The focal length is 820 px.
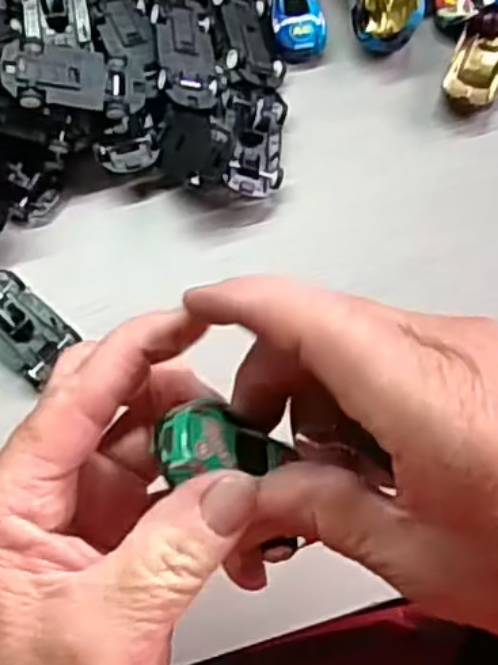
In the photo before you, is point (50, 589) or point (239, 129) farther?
point (239, 129)

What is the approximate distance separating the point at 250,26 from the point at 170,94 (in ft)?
0.212

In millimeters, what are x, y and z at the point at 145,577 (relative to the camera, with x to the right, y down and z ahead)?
(-25, 60, 205)

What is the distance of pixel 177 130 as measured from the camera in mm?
383

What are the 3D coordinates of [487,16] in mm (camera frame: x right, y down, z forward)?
(121, -160, 410)

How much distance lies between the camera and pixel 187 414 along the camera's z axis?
225 mm

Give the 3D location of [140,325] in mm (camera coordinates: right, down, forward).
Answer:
(-30, -2, 226)

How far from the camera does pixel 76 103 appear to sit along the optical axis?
36.5cm

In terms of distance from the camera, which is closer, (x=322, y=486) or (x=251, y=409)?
(x=322, y=486)

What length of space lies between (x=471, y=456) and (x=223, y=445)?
0.071m

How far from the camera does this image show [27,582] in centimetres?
21.5

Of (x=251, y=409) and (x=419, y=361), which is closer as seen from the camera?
(x=419, y=361)

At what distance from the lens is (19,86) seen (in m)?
0.354

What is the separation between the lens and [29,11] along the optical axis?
1.266 ft

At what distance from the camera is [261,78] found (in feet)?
1.316

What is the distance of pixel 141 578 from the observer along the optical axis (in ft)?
0.674

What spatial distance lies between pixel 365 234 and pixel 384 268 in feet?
0.061

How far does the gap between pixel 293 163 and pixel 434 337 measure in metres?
0.219

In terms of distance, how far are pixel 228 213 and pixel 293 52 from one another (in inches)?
3.71

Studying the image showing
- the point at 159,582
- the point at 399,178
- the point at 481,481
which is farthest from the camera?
the point at 399,178

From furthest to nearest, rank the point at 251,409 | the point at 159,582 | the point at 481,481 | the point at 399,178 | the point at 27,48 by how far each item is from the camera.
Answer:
the point at 399,178 → the point at 27,48 → the point at 251,409 → the point at 159,582 → the point at 481,481

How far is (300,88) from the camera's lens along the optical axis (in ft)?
1.345

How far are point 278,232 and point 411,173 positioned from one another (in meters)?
0.073
